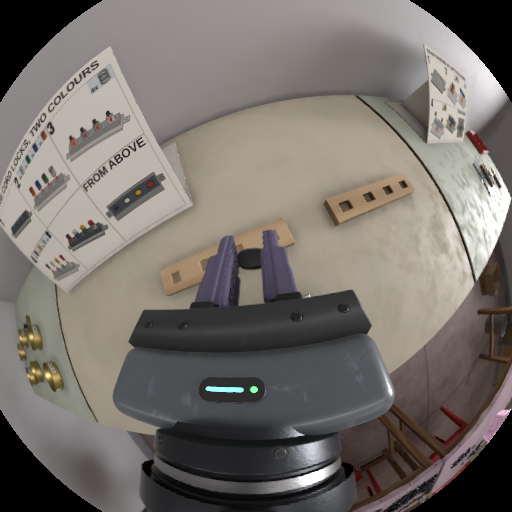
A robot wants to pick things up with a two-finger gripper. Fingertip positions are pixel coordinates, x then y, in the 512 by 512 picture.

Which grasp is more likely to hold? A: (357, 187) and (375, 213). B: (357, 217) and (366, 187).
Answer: A

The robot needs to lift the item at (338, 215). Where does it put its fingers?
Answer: [[366, 181], [385, 212]]

